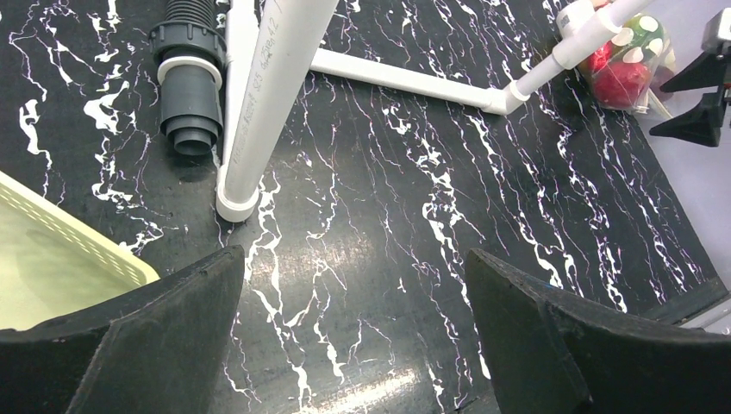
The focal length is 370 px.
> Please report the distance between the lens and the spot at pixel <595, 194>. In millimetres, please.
The spot at pixel <595, 194> has a depth from the camera of 572 millimetres.
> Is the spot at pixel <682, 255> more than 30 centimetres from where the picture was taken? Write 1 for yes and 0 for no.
1
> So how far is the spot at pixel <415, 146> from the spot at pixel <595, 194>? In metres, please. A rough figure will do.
The vector from the spot at pixel <415, 146> to the spot at pixel <595, 194> has a length of 0.32 metres.
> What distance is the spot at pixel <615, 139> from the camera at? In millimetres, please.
The camera sees the spot at pixel <615, 139> at a depth of 646 millimetres.
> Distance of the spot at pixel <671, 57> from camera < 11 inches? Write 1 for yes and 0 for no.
0
